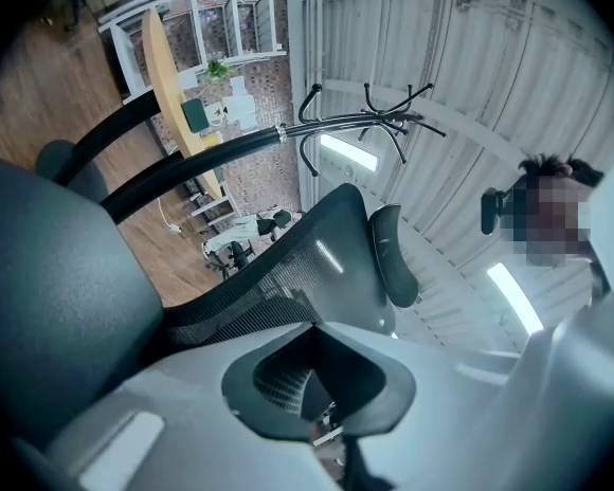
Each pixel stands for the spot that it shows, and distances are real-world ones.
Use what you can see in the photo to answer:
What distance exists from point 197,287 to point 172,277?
39.1cm

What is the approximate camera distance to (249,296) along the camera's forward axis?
230 mm

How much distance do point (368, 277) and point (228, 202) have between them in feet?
10.176

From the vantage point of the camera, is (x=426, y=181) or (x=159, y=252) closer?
(x=159, y=252)

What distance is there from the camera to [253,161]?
262.2cm

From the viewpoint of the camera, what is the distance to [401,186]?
2010mm

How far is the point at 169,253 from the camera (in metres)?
1.196

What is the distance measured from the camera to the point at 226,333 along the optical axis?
0.204m

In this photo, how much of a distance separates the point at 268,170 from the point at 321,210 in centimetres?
305.8

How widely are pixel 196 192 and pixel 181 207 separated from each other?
0.674 m

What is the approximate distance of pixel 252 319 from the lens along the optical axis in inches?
9.04

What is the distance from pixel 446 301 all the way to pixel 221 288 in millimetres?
3160

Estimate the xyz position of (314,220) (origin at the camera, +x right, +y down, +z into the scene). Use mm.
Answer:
(15, -47, 296)

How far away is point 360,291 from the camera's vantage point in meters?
0.377

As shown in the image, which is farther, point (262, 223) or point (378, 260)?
point (262, 223)

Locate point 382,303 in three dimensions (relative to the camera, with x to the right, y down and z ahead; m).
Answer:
(0.226, 0.175, 0.441)

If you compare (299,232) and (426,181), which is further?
(426,181)

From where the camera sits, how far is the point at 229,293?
212 mm

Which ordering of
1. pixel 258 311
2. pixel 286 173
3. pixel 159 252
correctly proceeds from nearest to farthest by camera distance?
pixel 258 311
pixel 159 252
pixel 286 173

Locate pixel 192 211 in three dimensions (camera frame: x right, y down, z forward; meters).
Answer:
(-1.831, -0.537, 2.200)

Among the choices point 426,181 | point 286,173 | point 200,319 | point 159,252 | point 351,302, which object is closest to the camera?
point 200,319

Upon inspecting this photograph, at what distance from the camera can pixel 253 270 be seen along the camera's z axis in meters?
0.233

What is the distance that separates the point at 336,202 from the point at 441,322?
3.480m
